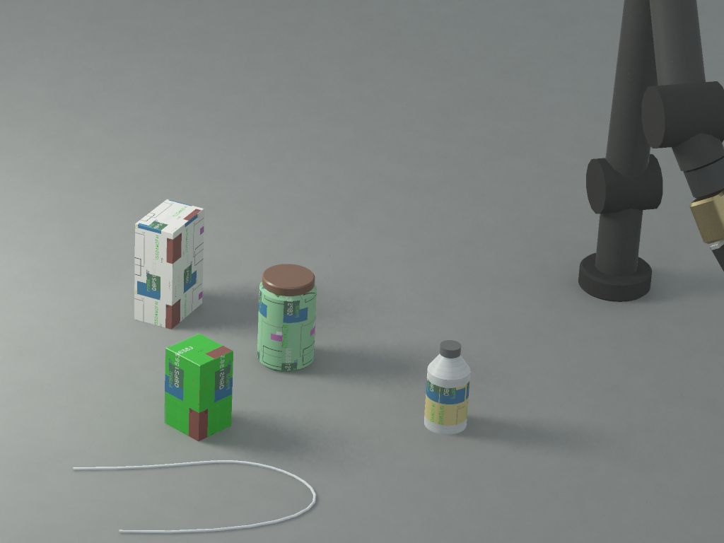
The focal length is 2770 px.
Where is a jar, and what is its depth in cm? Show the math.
Position in the image: (286, 317)
Edges: (285, 371), (288, 264)
Span in the image = sqrt((288 - 285)^2 + (371 - 264)^2) = 107 px
Real span: about 15.9 cm
Distance from the camera = focal length * real span / span in the image = 2770 * 15.9 / 107 = 411.6 cm
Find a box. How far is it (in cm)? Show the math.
Position in the image: (198, 387)
Edges: (197, 440), (199, 334)
Span in the image = sqrt((199 - 197)^2 + (440 - 334)^2) = 106 px
Real span: about 15.0 cm
Distance from the camera = focal length * real span / span in the image = 2770 * 15.0 / 106 = 392.0 cm
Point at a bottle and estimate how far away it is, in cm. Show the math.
Position in the image: (447, 391)
Edges: (444, 434), (451, 340)
Span in the image = sqrt((451 - 444)^2 + (434 - 340)^2) = 94 px
Real span: about 13.8 cm
Distance from the camera = focal length * real span / span in the image = 2770 * 13.8 / 94 = 406.7 cm
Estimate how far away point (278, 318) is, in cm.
404.1
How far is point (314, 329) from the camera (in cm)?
409.3
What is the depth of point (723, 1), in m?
5.49
